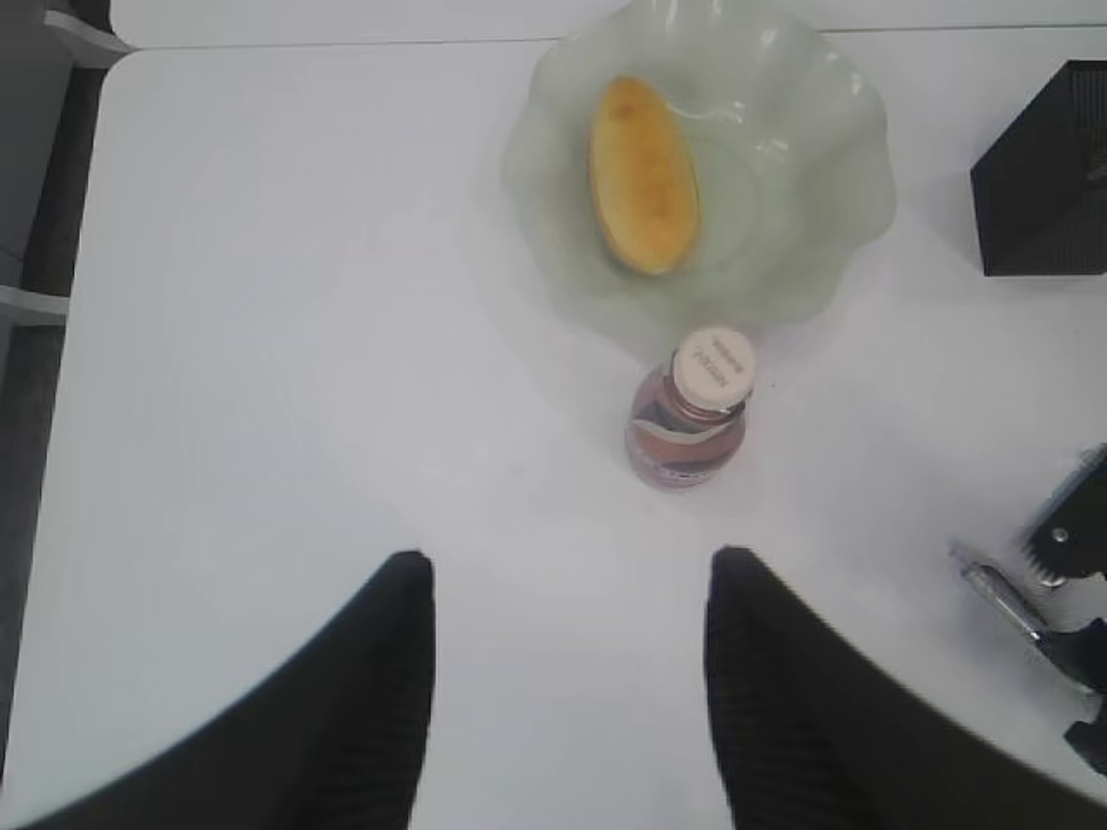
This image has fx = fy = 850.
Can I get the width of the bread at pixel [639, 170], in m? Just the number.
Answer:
0.058
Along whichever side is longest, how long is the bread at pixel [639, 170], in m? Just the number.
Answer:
0.118
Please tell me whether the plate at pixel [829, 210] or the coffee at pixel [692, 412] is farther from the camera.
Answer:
plate
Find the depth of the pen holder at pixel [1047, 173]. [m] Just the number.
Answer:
0.443
